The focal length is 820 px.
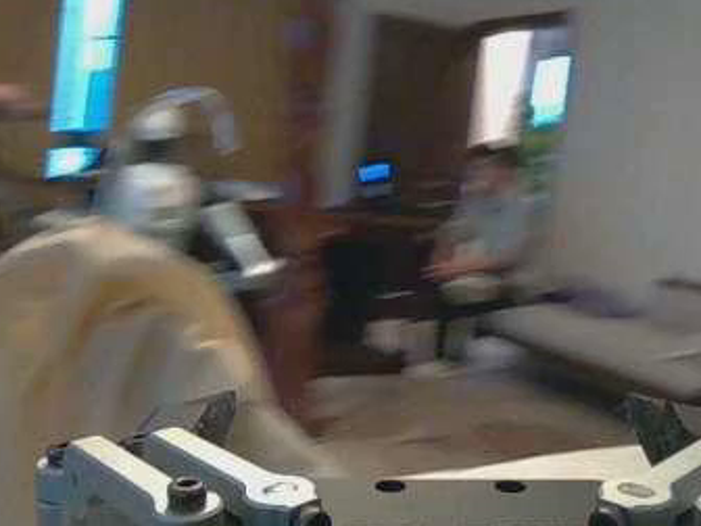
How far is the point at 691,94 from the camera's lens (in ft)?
13.149

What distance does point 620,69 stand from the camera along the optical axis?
173.35 inches

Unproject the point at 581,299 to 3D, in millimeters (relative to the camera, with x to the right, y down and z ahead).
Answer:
(1205, 189, 4223)

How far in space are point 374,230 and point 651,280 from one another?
4.870ft

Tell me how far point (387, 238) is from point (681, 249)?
4.879ft

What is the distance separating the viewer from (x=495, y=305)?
4.213 m

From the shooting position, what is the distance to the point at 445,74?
551.3cm

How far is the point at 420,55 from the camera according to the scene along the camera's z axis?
539.4 cm

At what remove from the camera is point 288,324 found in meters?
1.118

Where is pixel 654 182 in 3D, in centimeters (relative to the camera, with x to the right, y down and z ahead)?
(159.3, -42.2, 419.1)

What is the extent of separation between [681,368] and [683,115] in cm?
150.6

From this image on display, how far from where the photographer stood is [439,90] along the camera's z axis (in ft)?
18.057

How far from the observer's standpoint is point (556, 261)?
4.746 meters

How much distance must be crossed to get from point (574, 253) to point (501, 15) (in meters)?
1.697

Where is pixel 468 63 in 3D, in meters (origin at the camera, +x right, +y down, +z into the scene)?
(0.817, -1.378, 5.550)

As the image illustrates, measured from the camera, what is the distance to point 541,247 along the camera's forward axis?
190.88 inches
